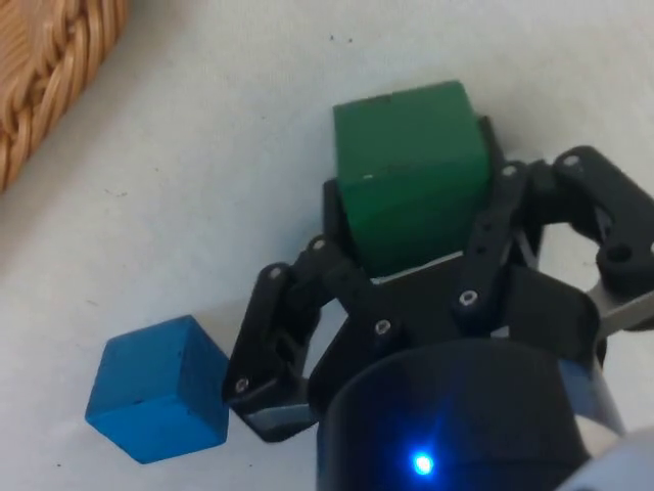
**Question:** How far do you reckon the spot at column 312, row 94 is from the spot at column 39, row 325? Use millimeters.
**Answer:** 193 millimeters

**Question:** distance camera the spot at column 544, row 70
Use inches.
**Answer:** 9.3 inches

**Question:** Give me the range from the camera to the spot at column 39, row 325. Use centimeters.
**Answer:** 32.4 centimeters

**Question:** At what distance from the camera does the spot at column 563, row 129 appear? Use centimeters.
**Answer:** 25.5 centimeters

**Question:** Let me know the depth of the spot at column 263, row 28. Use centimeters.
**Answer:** 22.0 centimeters

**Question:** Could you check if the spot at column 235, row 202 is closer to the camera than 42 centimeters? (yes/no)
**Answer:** yes

